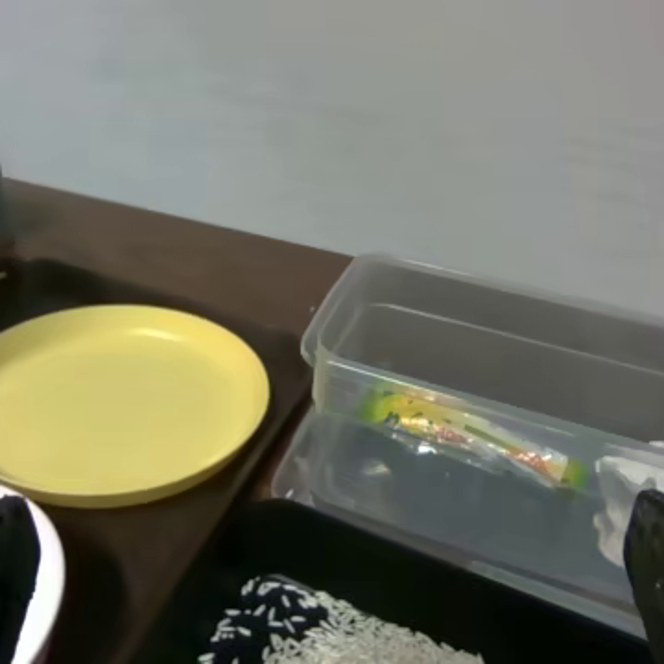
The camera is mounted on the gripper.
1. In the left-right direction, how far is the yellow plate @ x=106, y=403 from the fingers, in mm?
Left 134 millimetres
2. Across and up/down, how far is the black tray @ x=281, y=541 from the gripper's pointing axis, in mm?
Left 19 millimetres, then down 139 millimetres
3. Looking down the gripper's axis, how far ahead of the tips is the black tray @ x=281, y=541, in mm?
About 145 millimetres
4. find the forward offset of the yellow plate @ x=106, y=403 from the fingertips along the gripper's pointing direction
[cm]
About 24.6 centimetres
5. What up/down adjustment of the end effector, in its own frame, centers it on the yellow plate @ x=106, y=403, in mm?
Down 125 millimetres
